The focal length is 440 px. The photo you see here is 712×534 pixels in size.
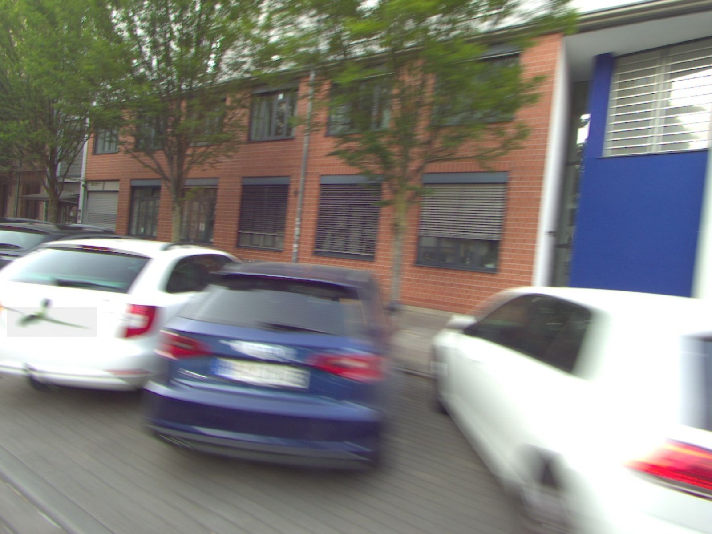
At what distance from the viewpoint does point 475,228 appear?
1168 cm

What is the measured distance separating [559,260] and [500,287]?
10.4 feet

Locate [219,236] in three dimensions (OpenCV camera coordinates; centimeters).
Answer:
(-524, -110, 1680)

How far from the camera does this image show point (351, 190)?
53.0 feet

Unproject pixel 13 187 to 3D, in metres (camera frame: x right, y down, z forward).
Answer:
(-20.70, -4.63, 26.39)

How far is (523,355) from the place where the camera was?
9.38 ft

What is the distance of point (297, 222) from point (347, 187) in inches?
81.1

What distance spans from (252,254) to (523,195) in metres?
9.38

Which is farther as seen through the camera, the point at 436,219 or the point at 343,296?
the point at 436,219

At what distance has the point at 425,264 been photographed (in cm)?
1245

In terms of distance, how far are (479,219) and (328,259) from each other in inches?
192

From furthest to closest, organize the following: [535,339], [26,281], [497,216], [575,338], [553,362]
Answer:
[497,216] → [26,281] → [535,339] → [553,362] → [575,338]

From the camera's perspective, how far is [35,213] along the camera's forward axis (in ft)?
83.6

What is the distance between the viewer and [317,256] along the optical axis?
14.3 metres

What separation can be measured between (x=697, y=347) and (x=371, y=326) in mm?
1784

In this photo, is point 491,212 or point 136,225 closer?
point 491,212

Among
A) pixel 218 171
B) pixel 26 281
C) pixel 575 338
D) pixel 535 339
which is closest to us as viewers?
pixel 575 338

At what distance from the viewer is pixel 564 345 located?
2.45 m

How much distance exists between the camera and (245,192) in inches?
640

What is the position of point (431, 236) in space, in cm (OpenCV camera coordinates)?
(210, -82, 1229)

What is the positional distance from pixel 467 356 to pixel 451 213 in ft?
28.9

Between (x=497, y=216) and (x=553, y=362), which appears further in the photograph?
(x=497, y=216)

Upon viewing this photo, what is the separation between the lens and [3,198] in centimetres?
2748
